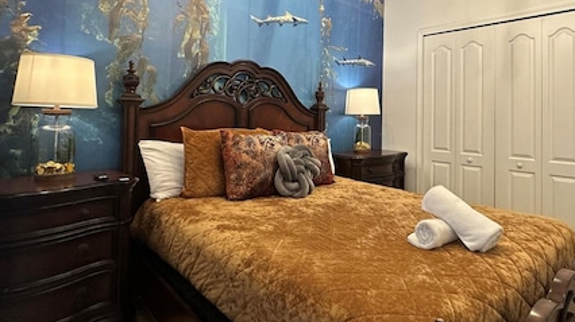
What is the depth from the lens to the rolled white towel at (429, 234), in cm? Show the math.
Edges: (406, 237), (457, 237)
Real span parallel to the image plane ≈ 20.2 cm
Span in the image = 457 - 406 = 51 px
Focal length ≈ 370 px
Distance = focal length × real span / span in the image = 370 × 20.2 / 51 = 146.5 cm
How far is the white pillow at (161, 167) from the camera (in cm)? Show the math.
Edges: (157, 139), (157, 201)
Real span parallel to the image plane ≈ 38.6 cm
Span in the image = 201 - 139 = 62 px
Distance = focal length × real span / span in the image = 370 × 38.6 / 62 = 230.4 cm
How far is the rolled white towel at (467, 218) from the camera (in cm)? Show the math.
Edges: (423, 195), (495, 244)
Real span parallel to the image plane ≈ 34.9 cm
Span in the image = √((495 - 423)² + (244 - 195)²) = 87 px
Distance = focal length × real span / span in the image = 370 × 34.9 / 87 = 148.4 cm
